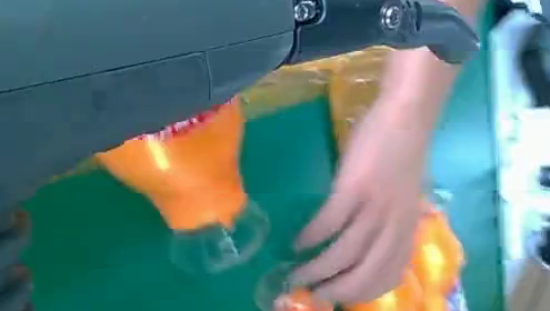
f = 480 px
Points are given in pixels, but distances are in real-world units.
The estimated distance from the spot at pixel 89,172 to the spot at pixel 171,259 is 3 inches.
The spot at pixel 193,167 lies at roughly 10 inches from the camera.
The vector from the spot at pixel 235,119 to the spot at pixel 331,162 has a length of 7 inches.
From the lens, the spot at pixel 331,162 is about 18 inches away.
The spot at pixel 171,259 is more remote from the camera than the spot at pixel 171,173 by 3 inches.
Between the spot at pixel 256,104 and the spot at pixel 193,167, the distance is 5 inches.
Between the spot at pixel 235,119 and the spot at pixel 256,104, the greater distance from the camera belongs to the spot at pixel 256,104.
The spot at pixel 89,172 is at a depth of 11 inches.
